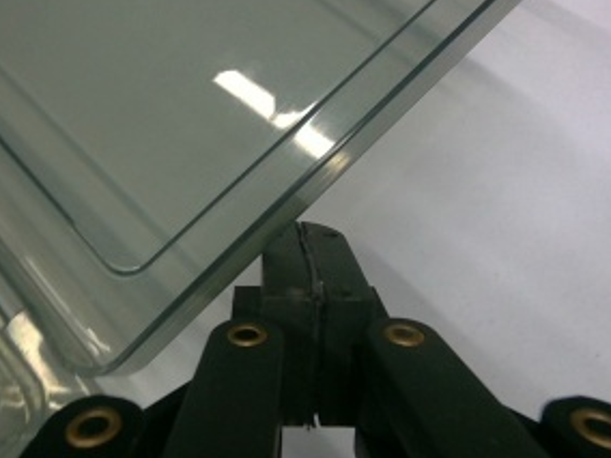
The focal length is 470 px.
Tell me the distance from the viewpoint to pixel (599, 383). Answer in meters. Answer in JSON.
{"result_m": 0.108}
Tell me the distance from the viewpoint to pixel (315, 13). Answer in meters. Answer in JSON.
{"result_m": 0.131}
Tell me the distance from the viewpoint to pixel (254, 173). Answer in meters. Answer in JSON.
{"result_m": 0.105}
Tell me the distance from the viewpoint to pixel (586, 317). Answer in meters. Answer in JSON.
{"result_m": 0.113}
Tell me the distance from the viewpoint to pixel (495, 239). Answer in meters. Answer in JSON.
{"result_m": 0.119}
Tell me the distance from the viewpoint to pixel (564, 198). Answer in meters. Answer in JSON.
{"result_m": 0.123}
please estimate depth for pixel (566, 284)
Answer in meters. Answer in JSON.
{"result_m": 0.116}
